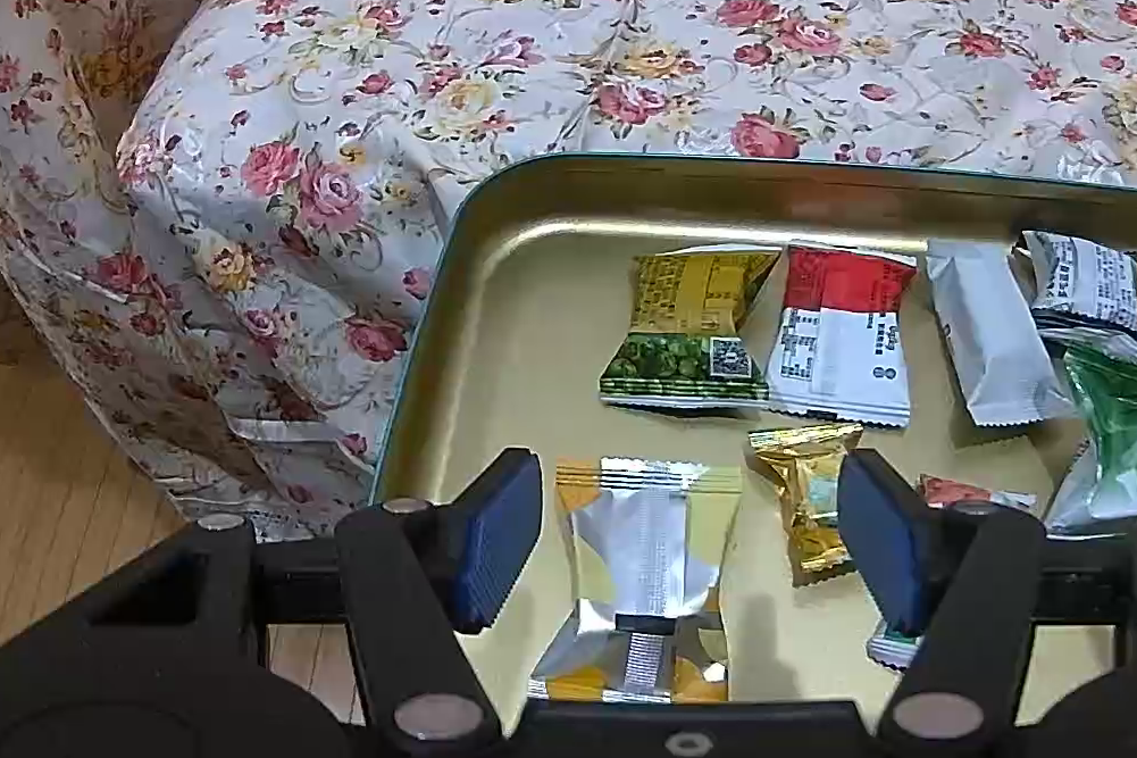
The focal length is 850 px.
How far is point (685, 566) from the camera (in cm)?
21.4
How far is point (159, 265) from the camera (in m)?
0.34
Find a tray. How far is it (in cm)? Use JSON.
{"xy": [528, 305], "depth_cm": 29.3}
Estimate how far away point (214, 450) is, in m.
0.49
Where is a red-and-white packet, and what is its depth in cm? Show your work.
Location: (838, 356)
Edge pixels: (779, 328), (900, 341)
Size in the image = √((900 - 779)² + (341 - 328)²) = 122 px
Real size ≈ 4.1 cm
Depth = focal length · real size / size in the image = 850 · 4.1 / 122 = 28.6 cm
